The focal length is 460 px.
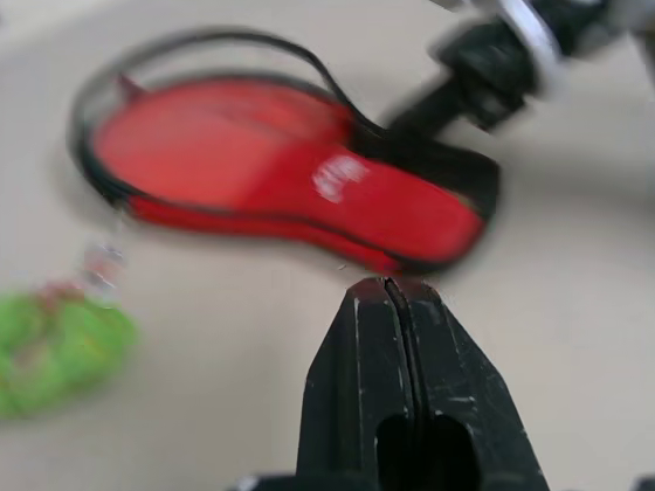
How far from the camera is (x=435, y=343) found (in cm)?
6.9

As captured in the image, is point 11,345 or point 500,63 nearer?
point 11,345

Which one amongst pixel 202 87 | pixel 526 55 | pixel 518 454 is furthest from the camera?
pixel 202 87

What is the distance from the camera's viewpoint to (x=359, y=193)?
25.3 centimetres

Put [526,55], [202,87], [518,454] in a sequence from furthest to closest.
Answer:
1. [202,87]
2. [526,55]
3. [518,454]

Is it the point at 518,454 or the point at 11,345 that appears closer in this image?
the point at 518,454

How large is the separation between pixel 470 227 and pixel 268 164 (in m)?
0.123

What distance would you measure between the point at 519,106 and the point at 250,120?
0.562ft

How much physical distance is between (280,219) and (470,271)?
102 millimetres

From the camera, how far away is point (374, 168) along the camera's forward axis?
268 mm

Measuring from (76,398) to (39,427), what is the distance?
0.60 inches

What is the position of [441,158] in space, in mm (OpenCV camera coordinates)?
(70, -54, 285)

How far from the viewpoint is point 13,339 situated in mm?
193

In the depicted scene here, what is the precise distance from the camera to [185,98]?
33.7 cm

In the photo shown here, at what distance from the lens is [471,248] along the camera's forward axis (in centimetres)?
23.9

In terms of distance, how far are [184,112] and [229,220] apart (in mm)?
122

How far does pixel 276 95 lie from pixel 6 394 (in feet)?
0.812

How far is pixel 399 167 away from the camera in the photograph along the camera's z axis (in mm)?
284

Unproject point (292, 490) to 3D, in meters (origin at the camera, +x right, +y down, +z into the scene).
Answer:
(-0.004, 0.026, 0.048)

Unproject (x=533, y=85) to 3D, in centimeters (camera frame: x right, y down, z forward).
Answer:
(11.2, -8.7, 24.8)

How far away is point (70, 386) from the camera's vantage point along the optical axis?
18.1 cm

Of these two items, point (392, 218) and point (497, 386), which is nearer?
point (497, 386)

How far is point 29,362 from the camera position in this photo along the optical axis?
18.6 centimetres
